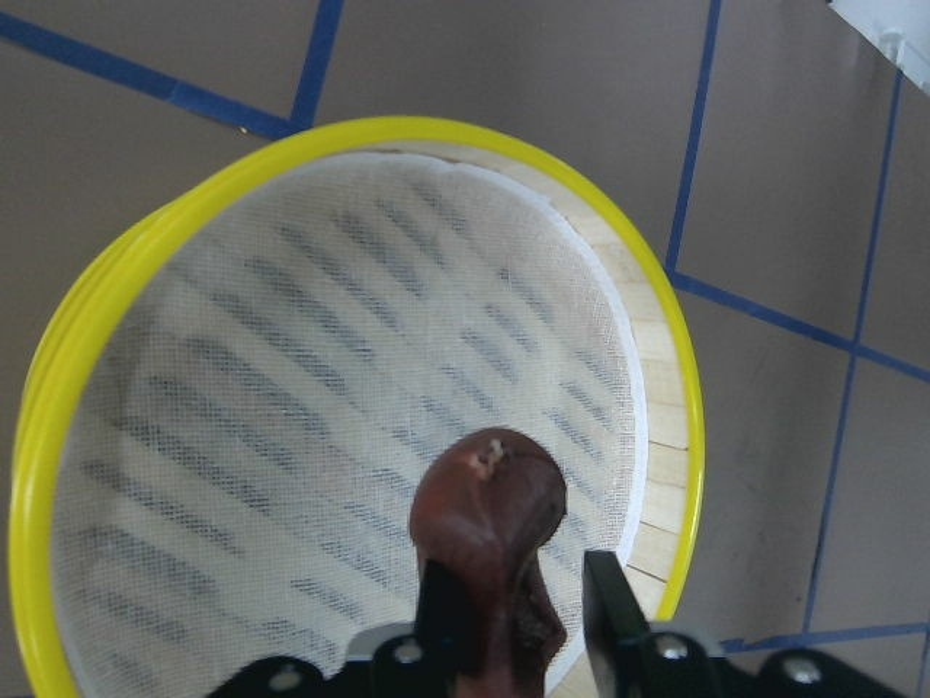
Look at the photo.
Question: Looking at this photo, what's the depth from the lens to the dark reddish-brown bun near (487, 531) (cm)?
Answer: 13.9 centimetres.

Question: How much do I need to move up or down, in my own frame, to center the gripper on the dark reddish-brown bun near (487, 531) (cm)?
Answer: A correction of 2.3 centimetres up.

